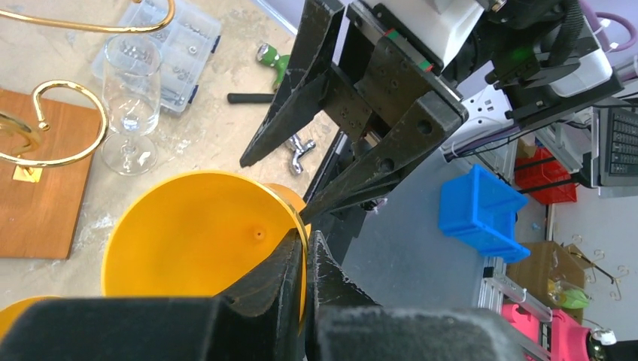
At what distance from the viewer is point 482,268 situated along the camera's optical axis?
32.89 inches

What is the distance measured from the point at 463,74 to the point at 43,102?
0.528 meters

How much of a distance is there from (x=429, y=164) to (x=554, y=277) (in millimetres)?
1160

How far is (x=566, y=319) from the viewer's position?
88.6 cm

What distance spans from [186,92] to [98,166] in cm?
17.2

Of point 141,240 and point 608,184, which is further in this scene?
point 608,184

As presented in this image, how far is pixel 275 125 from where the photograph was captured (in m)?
0.210

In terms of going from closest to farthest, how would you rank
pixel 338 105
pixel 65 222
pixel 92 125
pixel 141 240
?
1. pixel 141 240
2. pixel 338 105
3. pixel 65 222
4. pixel 92 125

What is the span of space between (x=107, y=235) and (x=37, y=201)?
0.089 m

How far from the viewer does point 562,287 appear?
4.879 ft

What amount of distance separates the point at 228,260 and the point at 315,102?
0.119 metres

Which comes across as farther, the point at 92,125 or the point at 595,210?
the point at 595,210

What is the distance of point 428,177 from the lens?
2.725 feet

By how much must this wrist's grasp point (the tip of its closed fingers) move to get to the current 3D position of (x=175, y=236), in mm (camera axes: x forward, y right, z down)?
(9, -64, 2)

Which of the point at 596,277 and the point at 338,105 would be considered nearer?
the point at 338,105

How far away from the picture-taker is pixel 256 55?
2.187ft

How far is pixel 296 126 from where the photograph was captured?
233 mm

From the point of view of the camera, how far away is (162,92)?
51.2 cm

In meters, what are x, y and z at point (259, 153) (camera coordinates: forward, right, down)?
(0.223, -0.044, -0.021)

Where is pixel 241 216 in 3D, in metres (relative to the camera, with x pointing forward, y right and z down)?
(0.181, -0.046, 0.018)

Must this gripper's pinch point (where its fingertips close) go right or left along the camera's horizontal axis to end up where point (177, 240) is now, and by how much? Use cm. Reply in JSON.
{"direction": "left", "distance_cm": 6.4}

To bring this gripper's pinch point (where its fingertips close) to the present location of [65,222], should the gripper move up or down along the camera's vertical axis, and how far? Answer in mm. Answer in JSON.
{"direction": "down", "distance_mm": 27}

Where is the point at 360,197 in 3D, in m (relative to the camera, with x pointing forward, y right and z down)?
(0.235, 0.026, 0.010)

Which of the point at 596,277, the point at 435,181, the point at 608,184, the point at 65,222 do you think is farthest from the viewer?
the point at 596,277

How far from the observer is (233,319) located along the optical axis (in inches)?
1.56

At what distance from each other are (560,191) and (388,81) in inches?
116.06

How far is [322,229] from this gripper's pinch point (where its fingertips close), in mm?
481
